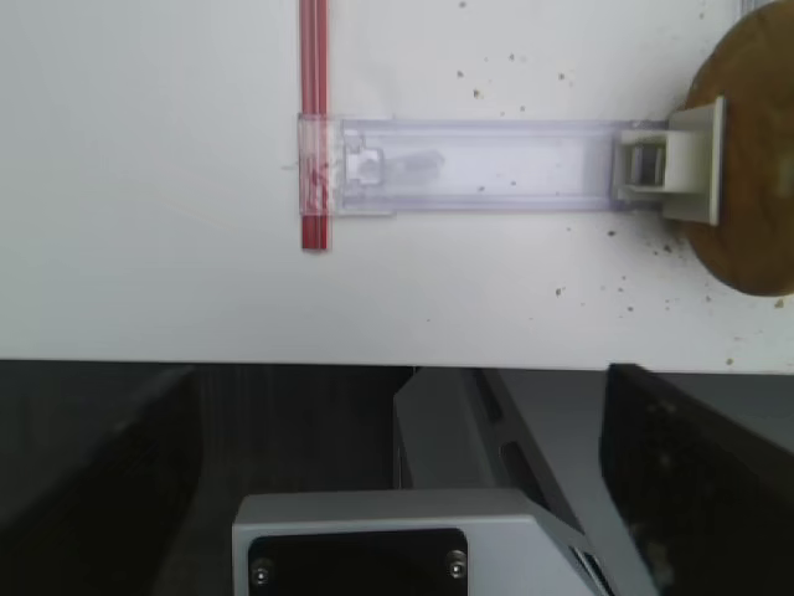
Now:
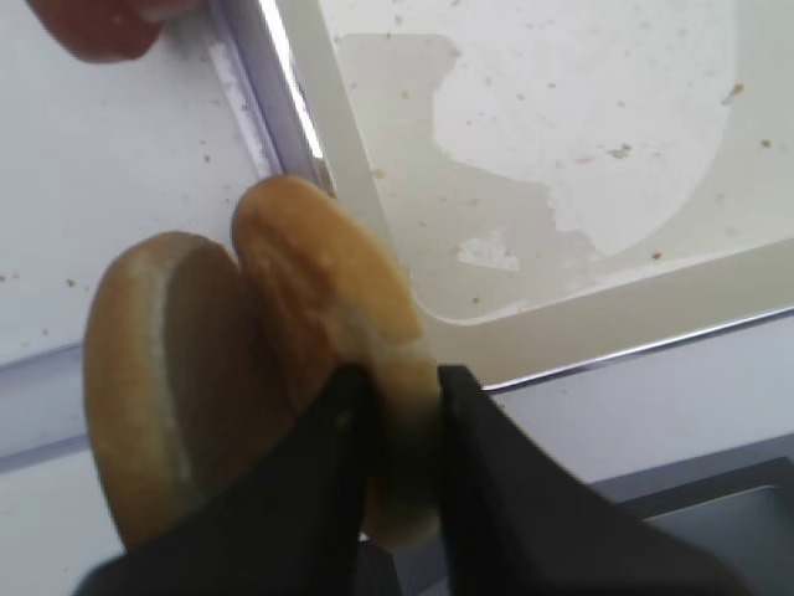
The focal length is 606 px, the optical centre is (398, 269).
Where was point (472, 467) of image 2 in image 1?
on the gripper
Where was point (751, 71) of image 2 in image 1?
out of view
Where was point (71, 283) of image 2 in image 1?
[561, 77]
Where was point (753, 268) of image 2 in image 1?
out of view
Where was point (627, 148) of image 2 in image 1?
out of view
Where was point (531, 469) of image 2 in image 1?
on the gripper
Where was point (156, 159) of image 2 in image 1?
out of view
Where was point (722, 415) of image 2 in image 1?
out of view
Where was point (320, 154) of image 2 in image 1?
out of view
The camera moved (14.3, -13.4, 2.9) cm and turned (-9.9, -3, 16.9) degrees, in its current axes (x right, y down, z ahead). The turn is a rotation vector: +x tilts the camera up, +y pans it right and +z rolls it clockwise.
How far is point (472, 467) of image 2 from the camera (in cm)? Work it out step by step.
In image 1: it moves with the camera, so can't triangulate
Depth ≈ 8.1 cm
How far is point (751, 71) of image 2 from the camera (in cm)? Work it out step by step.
In image 1: out of view, so can't triangulate
Depth ≈ 16.7 cm
